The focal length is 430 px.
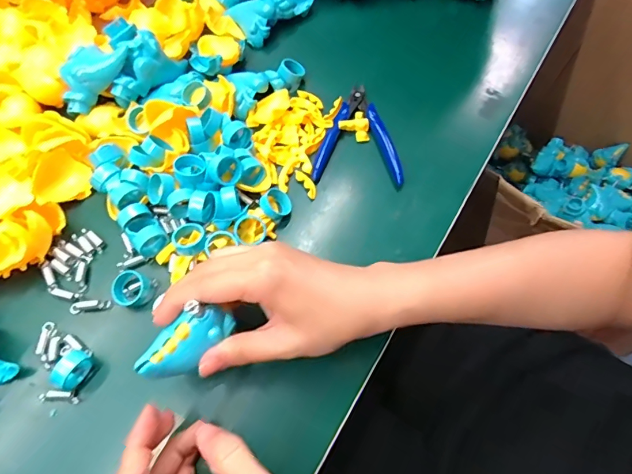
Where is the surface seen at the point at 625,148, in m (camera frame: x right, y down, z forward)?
(0.657, -0.188, 0.896)

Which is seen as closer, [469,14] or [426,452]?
[426,452]

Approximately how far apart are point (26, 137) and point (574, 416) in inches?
19.68

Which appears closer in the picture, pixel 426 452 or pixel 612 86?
pixel 426 452

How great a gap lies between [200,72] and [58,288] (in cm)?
22.6

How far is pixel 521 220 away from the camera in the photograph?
1.774 ft

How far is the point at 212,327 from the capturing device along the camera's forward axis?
0.269m

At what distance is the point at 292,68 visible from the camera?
429 mm

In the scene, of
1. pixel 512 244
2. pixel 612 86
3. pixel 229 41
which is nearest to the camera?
pixel 512 244

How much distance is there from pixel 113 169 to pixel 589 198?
2.594 ft

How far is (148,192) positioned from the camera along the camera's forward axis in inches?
13.79

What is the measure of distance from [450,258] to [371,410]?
15.8 cm

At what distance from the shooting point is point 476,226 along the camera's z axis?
576mm

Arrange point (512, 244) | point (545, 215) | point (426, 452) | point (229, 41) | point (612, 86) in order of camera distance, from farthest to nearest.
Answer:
point (612, 86) → point (545, 215) → point (229, 41) → point (426, 452) → point (512, 244)

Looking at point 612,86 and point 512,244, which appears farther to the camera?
point 612,86

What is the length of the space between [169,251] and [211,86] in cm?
16.2

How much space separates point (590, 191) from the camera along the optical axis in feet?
2.549

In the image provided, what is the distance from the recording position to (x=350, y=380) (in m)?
0.359

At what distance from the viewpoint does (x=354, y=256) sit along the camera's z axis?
35.9 cm

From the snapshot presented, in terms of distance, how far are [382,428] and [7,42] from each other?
1.614 ft

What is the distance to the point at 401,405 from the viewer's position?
0.379 m

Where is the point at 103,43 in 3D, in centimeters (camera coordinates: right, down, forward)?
(-19.6, -17.9, 38.9)

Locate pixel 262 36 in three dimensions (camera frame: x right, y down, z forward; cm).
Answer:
(-5.5, -20.9, 43.6)
